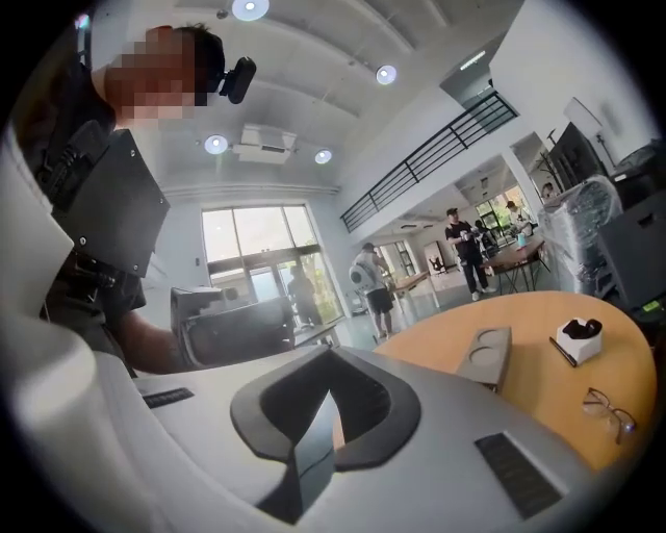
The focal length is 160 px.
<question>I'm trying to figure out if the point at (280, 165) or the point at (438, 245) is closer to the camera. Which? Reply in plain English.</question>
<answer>The closer one is the point at (280, 165).</answer>
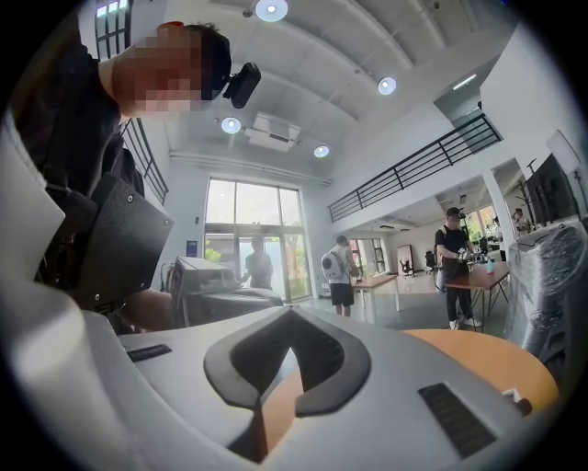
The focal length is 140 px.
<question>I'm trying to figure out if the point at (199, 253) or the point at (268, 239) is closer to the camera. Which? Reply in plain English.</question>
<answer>The closer one is the point at (199, 253).</answer>
